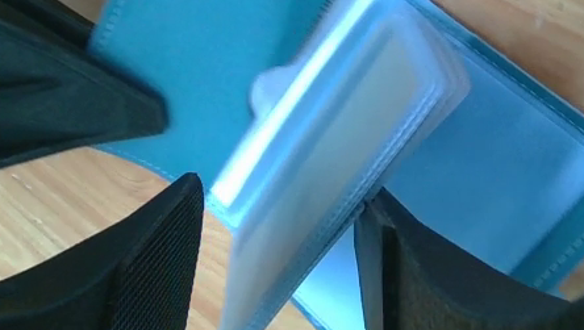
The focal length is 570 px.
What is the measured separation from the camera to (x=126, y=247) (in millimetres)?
95

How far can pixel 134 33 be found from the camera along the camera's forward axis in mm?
175

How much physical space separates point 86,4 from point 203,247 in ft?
0.34

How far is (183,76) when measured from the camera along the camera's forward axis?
182mm

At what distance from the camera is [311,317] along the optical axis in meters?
0.20

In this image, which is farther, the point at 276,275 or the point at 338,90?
the point at 338,90

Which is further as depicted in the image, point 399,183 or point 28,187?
point 28,187

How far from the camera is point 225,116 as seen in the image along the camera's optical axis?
7.38 inches

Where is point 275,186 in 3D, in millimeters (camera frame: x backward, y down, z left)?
(-173, 6, 5)

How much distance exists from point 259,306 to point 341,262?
0.181ft

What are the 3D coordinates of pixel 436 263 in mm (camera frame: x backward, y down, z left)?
(-88, 15, -22)

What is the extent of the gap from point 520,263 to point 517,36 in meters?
0.06

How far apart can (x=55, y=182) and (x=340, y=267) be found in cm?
13.3

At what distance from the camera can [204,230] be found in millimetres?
214

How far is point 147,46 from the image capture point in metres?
0.18

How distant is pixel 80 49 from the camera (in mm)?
179

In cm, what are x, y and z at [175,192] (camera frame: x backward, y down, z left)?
(-12.8, 0.6, 2.6)

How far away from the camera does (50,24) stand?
175mm

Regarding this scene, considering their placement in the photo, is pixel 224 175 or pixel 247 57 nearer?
pixel 247 57

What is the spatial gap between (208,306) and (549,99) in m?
0.14

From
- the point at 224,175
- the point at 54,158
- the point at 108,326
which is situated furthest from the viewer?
the point at 54,158

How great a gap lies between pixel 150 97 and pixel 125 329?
111mm

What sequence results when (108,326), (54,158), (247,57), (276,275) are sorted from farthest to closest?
(54,158) > (247,57) > (276,275) > (108,326)
